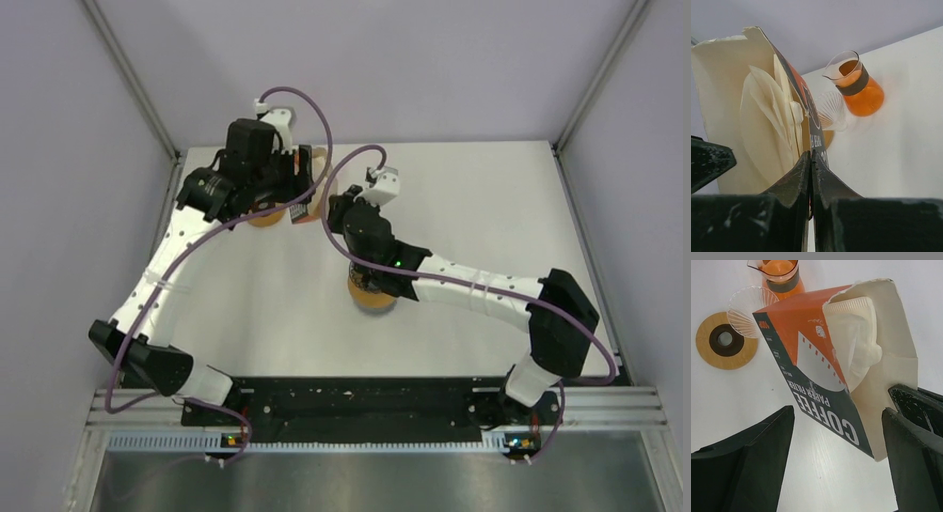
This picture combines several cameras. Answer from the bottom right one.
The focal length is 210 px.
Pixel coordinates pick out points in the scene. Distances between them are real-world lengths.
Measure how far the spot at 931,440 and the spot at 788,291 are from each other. about 37.8 cm
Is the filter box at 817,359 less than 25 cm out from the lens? yes
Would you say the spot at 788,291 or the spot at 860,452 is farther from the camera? the spot at 860,452
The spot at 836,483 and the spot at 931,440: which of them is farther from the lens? the spot at 836,483
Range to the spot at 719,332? about 43.9 cm
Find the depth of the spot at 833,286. about 46.7 cm
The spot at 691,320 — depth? about 44.9 cm
